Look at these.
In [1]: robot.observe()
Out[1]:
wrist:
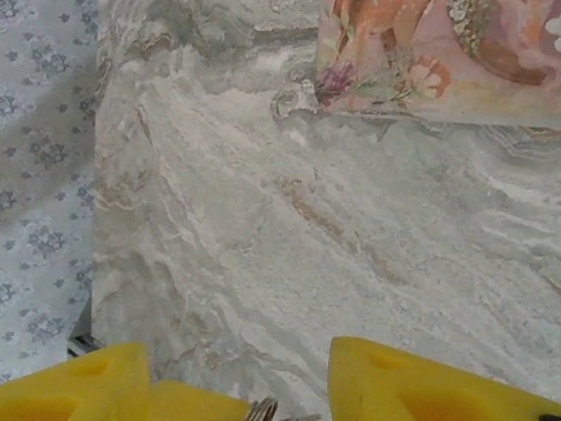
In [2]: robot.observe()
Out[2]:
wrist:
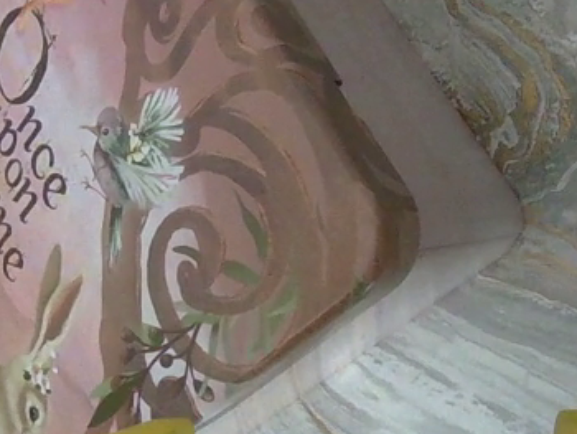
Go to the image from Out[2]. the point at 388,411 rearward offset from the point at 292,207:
9 centimetres.
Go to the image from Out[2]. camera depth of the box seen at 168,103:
15 centimetres.
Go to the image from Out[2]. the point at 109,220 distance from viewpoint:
16 centimetres.
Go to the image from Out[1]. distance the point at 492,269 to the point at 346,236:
9 centimetres.
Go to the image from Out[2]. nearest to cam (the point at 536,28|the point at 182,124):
The point at 182,124.
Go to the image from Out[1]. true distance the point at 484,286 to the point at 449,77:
13 centimetres.
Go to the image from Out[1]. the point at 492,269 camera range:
28 centimetres.
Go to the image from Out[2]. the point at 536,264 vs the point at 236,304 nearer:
The point at 236,304.
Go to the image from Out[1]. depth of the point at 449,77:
20 centimetres.
